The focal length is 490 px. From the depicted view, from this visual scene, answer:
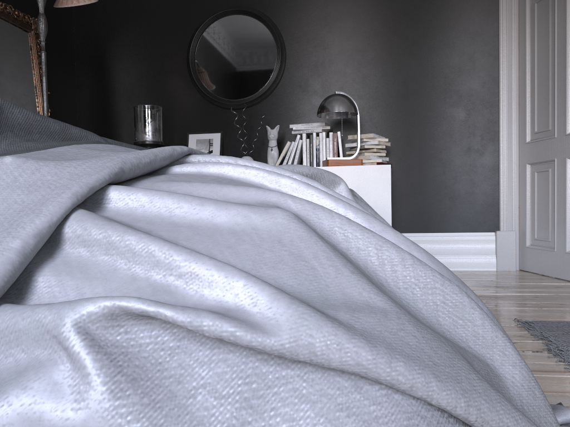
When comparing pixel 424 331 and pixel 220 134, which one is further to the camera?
pixel 220 134

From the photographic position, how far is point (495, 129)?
4.19m

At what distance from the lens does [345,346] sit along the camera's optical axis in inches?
18.9

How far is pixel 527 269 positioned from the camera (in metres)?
4.08

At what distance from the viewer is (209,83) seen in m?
4.53

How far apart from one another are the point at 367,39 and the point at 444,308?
4.04 metres

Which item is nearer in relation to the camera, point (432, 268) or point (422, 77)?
point (432, 268)

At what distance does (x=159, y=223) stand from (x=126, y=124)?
439 centimetres

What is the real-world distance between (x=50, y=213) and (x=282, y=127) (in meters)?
4.00

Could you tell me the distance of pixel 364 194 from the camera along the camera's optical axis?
147 inches

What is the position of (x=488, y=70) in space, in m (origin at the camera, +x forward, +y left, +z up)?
(4.18, -1.72, 1.29)

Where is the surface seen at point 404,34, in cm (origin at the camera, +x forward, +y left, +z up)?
(427, -103, 163)

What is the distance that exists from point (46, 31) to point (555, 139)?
366 cm

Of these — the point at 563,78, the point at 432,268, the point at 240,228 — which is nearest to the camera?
the point at 240,228

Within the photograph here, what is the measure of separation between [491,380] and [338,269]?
0.28m

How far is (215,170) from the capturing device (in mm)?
850

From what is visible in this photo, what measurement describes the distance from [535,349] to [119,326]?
196cm

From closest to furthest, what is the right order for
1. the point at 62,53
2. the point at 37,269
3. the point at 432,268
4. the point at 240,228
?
the point at 37,269 → the point at 240,228 → the point at 432,268 → the point at 62,53

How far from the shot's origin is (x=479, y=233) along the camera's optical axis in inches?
167

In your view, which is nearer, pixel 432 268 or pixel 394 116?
pixel 432 268

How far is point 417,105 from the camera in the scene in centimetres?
428

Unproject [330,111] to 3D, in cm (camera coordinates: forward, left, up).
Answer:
(370, -34, 84)

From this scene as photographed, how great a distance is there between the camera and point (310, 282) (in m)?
0.57
